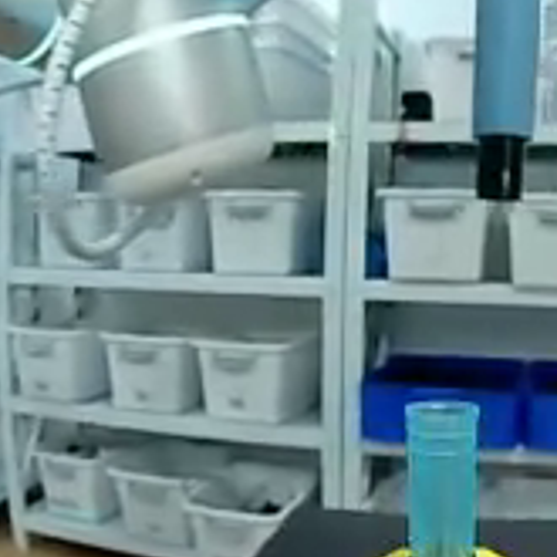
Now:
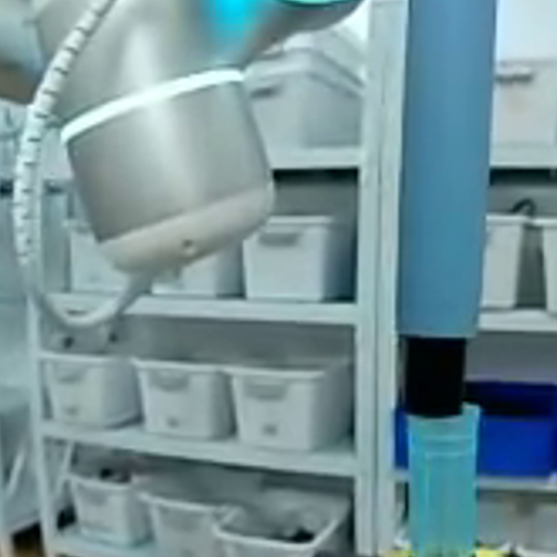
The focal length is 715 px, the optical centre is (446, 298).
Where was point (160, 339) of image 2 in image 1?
[127, 313]
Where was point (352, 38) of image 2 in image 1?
[323, 16]
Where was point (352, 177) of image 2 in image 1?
[321, 151]
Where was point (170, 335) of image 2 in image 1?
[137, 309]
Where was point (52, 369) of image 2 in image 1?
[20, 344]
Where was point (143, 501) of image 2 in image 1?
[111, 475]
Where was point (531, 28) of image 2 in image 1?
hidden
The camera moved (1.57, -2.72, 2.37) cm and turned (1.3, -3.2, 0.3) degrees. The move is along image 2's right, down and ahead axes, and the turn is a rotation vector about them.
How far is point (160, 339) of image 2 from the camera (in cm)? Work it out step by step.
Match in image 1: (127, 313)
Lens distortion: too large to triangulate
Depth by eye ≈ 250.0 cm
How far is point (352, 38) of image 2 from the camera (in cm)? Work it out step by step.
Match in image 1: (323, 16)
Lens distortion: too large to triangulate
Depth by eye ≈ 209.1 cm
